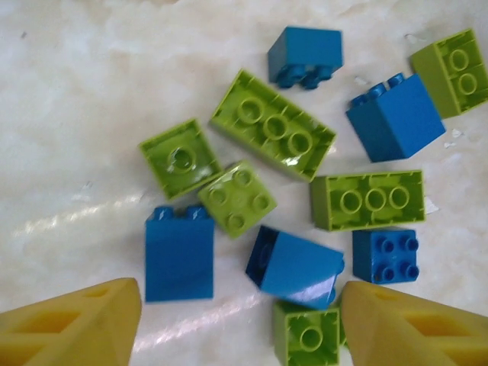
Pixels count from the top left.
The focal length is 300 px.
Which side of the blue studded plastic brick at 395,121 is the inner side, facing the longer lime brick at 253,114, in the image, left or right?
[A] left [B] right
A
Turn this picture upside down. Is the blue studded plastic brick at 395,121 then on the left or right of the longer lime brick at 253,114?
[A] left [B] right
A
